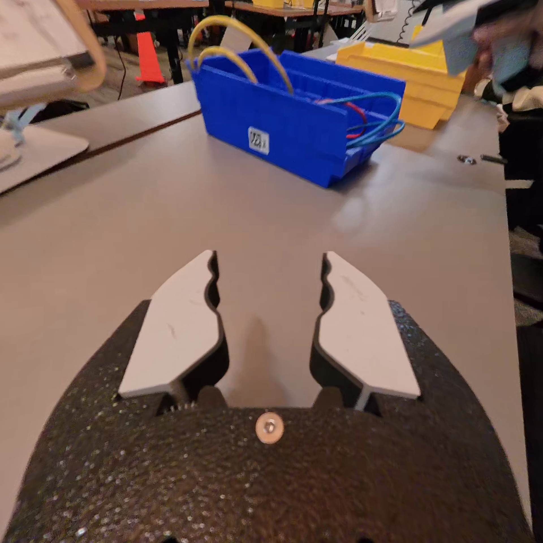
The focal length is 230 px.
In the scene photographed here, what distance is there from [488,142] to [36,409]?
820mm

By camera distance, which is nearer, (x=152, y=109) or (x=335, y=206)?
(x=335, y=206)

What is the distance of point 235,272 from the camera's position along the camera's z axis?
0.240 m

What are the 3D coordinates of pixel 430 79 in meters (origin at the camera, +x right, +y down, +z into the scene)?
(0.334, -0.406, 0.481)

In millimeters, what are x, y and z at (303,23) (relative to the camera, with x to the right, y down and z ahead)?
(360, -2829, 2603)

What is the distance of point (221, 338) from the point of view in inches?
2.88

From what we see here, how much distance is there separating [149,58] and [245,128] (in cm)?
337.5

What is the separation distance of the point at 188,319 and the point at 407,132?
0.638 m

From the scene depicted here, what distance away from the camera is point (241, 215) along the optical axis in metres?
0.298

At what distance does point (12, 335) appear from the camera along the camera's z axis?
0.609 ft

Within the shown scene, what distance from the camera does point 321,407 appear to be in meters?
0.056

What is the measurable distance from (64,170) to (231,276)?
31.3 cm

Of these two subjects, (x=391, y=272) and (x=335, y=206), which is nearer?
(x=391, y=272)

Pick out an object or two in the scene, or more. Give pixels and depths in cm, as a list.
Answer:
- grey table (147, 220): 27.9 cm
- bin (282, 123): 31.7 cm

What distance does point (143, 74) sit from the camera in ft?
8.644

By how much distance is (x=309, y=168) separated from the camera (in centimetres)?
33.8

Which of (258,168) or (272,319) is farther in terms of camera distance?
(258,168)

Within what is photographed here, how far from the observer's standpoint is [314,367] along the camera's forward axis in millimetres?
77
